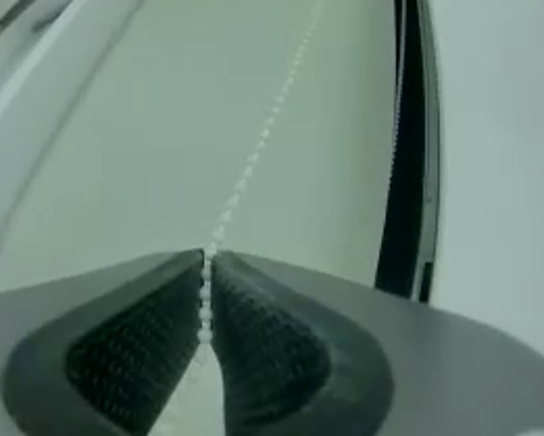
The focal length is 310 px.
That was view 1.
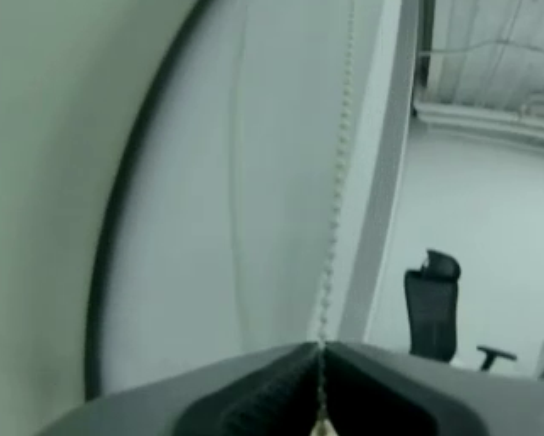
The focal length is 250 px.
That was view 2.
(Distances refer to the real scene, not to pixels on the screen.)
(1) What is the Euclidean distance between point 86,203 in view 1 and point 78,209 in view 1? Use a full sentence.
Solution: Going straight from point 86,203 in view 1 to point 78,209 in view 1 covers 20 millimeters.
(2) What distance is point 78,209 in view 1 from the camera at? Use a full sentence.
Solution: The distance between the lens and point 78,209 in view 1 is 434 millimeters.
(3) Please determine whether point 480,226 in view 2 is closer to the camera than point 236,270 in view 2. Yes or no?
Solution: No
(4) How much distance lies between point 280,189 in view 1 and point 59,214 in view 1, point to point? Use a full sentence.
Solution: The estimated distance from point 59,214 in view 1 to point 280,189 in view 1 is 380 millimeters.
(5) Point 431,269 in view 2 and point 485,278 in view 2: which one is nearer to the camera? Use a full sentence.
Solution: Weighing point 431,269 in view 2 against point 485,278 in view 2 for camera distance, the nearer is point 431,269 in view 2.
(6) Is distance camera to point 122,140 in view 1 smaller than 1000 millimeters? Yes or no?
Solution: Yes
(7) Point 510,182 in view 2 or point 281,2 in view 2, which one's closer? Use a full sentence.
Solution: From the camera's viewpoint, the closer of point 281,2 in view 2 and point 510,182 in view 2 is point 281,2 in view 2.
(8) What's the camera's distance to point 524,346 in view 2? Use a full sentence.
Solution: The distance from the camera to point 524,346 in view 2 is 1451 millimeters.
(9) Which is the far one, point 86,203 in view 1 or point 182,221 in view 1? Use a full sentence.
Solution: Comparing point 86,203 in view 1 with point 182,221 in view 1, the object at greater depth is point 86,203 in view 1.
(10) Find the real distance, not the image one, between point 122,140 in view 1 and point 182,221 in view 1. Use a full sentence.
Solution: The distance from point 122,140 in view 1 to point 182,221 in view 1 is 209 millimeters.
